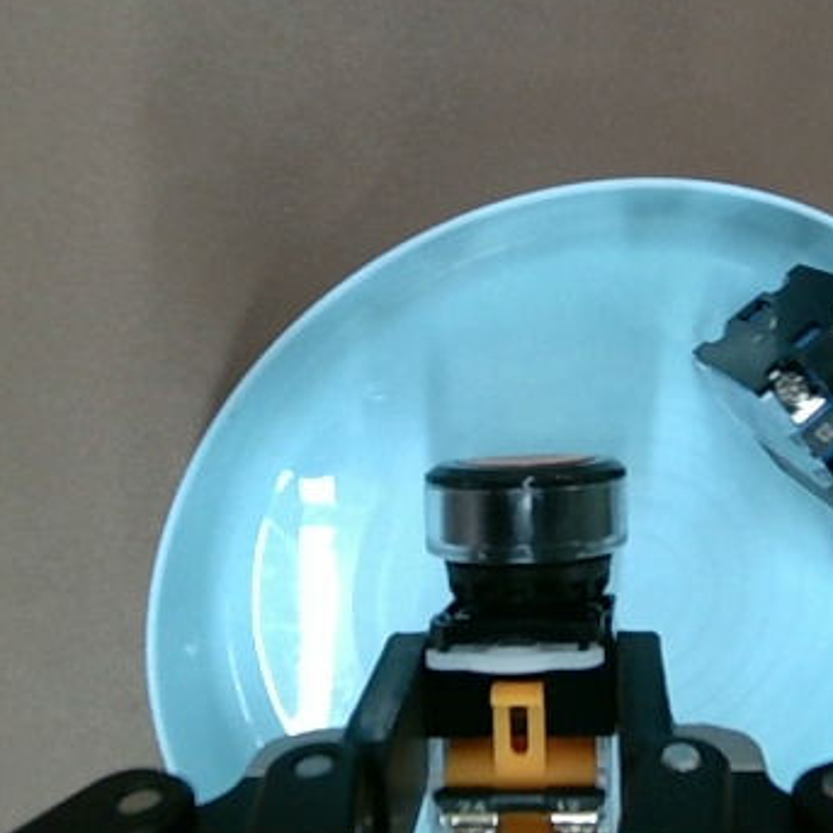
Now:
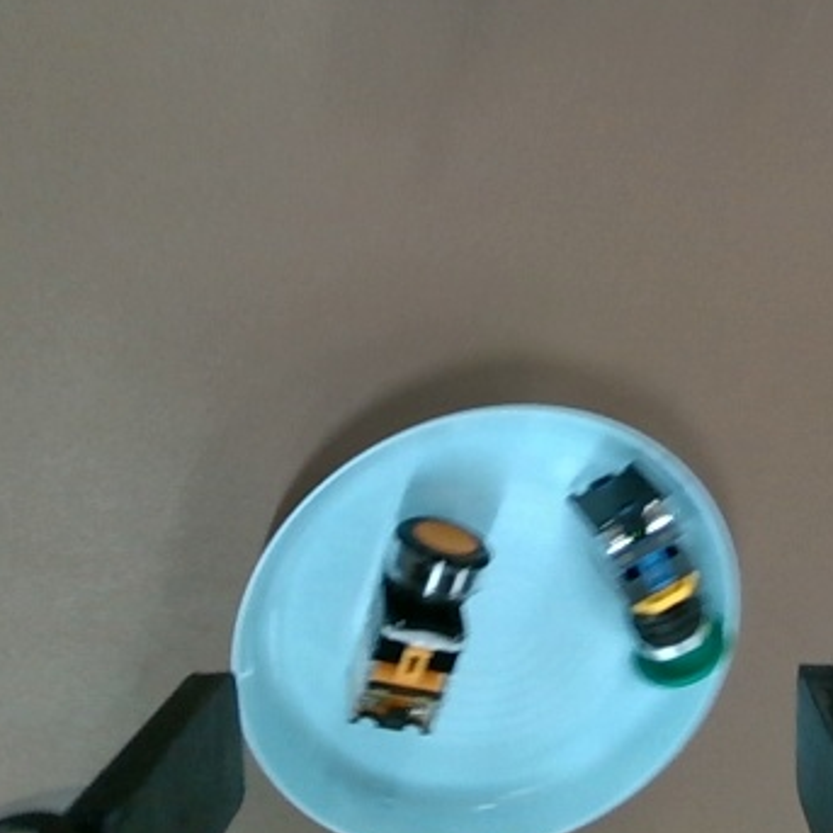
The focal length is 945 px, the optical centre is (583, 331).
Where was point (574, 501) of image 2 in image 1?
[709, 355]
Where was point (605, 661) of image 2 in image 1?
[827, 625]
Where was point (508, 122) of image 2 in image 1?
out of view
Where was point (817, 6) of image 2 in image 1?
out of view
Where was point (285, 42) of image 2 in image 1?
out of view
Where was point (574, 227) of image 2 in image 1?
out of view
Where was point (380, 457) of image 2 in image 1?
[342, 343]
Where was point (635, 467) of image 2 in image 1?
[803, 268]
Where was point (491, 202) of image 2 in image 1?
out of view
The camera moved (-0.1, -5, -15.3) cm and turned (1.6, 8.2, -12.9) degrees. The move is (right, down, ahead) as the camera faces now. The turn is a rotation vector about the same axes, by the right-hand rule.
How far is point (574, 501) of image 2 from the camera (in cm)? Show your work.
In image 1: (709, 355)
Lens distortion: small
Corrected for the turn = (709, 355) rotated by (-1.6, -8.2, 12.9) degrees = (563, 393)
Shift in y = 393 − 501 = -108 px
Pixels from centre = 393 − 331 = 62 px
Depth = (focal length × move down − pixels from centre × move ahead) / shift = (945 × (-5) − 62 × (-15.3)) / (-108) = (-4725 − (-948.6)) / (-108) = -3776.4 / (-108) = 35.0 cm
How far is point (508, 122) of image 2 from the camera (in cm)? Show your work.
In image 1: out of view, so can't triangulate
Estimated depth ≈ 31.4 cm
